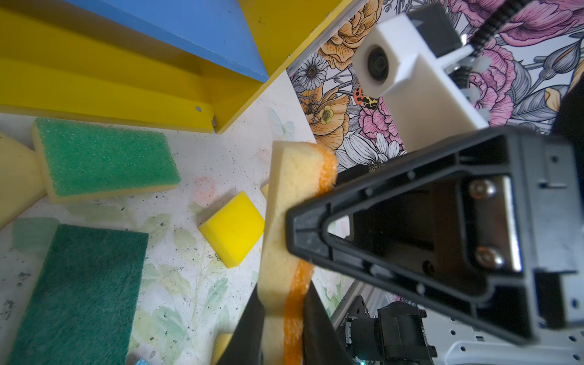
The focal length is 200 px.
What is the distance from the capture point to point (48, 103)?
20.6 cm

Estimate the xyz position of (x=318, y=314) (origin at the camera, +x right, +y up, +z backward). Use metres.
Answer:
(0.012, -0.046, -0.072)

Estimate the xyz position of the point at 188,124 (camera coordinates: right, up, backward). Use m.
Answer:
(-0.151, 0.075, -0.322)

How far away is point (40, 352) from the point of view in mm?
145

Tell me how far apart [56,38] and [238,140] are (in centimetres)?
25.5

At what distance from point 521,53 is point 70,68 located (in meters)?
0.833

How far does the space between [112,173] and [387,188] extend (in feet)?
0.807

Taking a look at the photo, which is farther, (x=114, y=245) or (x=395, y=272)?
(x=114, y=245)

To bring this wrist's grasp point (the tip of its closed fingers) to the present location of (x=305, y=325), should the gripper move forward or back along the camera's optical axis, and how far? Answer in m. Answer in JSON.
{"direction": "back", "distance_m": 0.020}

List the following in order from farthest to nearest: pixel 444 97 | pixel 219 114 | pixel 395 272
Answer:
pixel 219 114 → pixel 444 97 → pixel 395 272

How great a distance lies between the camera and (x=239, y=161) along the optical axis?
390 mm

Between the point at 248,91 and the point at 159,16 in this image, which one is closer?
the point at 159,16

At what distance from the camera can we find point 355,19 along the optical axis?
674mm

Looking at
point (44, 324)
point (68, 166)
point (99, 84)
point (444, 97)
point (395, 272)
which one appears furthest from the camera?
point (99, 84)

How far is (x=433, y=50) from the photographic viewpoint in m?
0.105

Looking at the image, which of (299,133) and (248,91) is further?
(299,133)

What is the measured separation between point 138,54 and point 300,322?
385mm

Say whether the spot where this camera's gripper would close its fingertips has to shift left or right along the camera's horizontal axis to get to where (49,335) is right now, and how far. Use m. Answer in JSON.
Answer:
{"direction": "left", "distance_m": 0.171}

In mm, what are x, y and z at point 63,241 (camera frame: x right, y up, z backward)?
(-186, -52, -172)

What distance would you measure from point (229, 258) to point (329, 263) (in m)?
0.236

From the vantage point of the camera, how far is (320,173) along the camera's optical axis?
7.6cm

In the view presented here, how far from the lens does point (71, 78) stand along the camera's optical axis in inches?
9.00

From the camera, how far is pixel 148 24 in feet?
0.563

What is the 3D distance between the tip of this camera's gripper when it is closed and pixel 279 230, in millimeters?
36

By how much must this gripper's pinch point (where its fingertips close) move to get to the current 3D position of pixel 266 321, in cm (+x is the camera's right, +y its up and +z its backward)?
(-0.6, -0.1, 1.6)

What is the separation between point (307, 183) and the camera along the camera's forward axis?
0.248 ft

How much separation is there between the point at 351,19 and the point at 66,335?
2.900 ft
